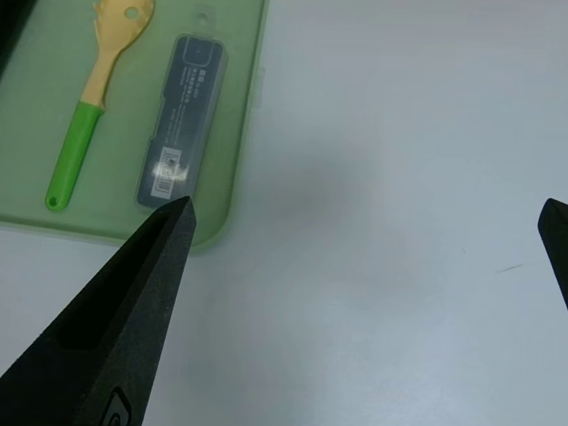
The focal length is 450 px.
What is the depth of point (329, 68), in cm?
33.0
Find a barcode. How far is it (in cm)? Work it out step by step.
Location: (169, 158)
Endpoints: (159, 197), (171, 148)
Size in the image = √((171 - 159)² + (197 - 148)²) = 50 px
True size ≈ 3.4 cm
Depth = focal length · true size / size in the image = 450 · 3.4 / 50 = 30.6 cm
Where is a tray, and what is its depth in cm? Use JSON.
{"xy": [215, 9], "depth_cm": 32.9}
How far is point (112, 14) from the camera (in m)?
0.315
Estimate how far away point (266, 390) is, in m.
0.308
